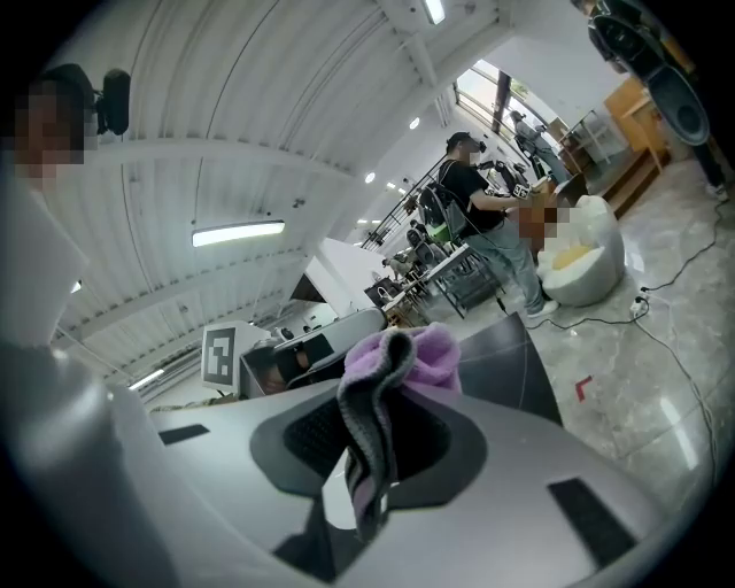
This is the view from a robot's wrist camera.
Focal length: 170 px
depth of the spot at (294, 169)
Roughly 6.2 ft
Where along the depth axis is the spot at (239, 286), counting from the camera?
Roughly 10.0 ft
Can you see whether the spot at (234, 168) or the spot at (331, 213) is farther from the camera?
The spot at (331, 213)
